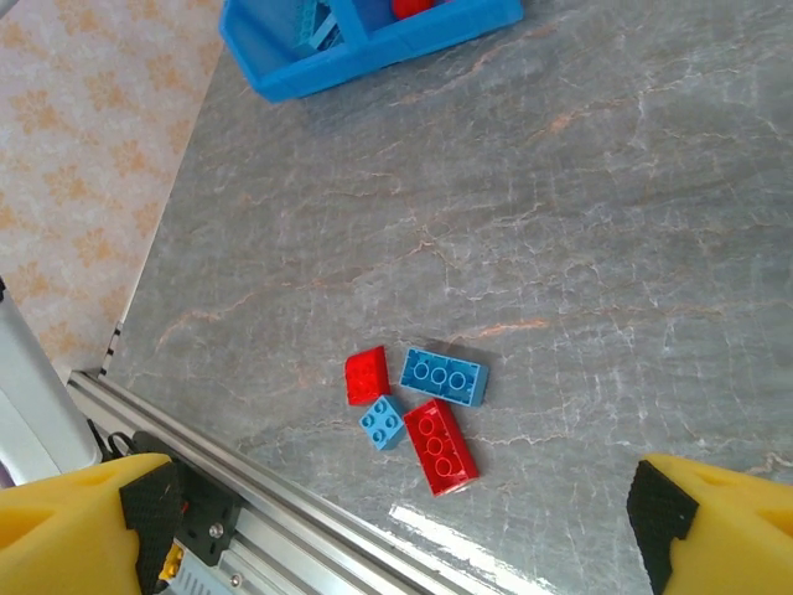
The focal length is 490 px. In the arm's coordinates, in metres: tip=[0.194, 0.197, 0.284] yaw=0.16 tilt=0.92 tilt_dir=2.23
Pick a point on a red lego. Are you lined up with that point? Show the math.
Red lego: at (444, 458)
Where the gripper would land if lowered vertically: (628, 460)
Gap right in the picture ≈ -0.122 m
Gap up in the picture ≈ 0.002 m
Picture right, in the arm's axes = (cos(yaw), sin(yaw)) = (cos(0.16), sin(0.16)) = (0.987, 0.159)
Picture up, in the arm's axes = (-sin(yaw), cos(yaw)) = (-0.159, 0.987)
Move = gap right · picture right + gap up · picture up = -0.122 · (0.987, 0.159) + 0.002 · (-0.159, 0.987) = (-0.121, -0.017) m
Goal = tip + move = (0.194, 0.197) + (-0.121, -0.017) = (0.073, 0.180) m
Length of the move = √((-0.121)² + (-0.017)²) = 0.122 m
Lined up (within 0.02 m)? 0.122 ≥ 0.02, so no
